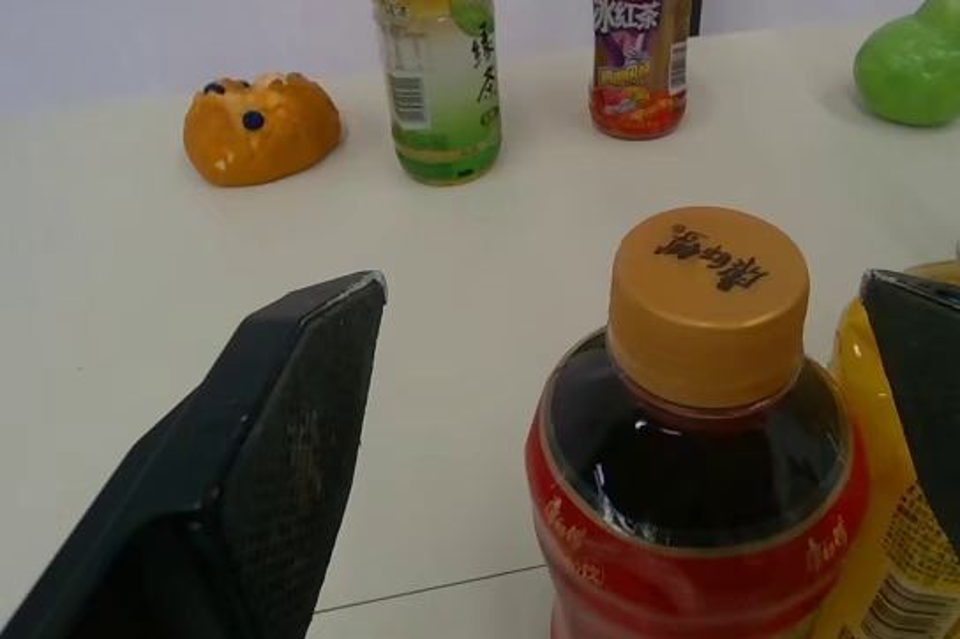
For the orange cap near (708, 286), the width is 0.028 m.
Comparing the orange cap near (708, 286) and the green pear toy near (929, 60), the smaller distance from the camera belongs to the orange cap.
